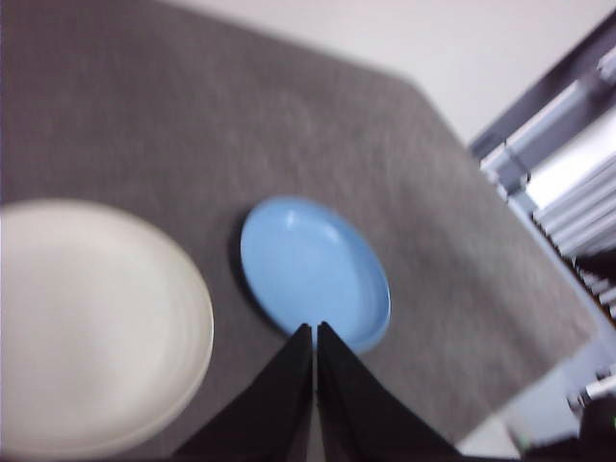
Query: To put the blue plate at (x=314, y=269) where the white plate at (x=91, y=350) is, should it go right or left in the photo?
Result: left
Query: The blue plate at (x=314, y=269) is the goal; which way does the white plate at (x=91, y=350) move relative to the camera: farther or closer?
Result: farther
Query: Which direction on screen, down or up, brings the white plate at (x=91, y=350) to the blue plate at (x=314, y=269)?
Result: up
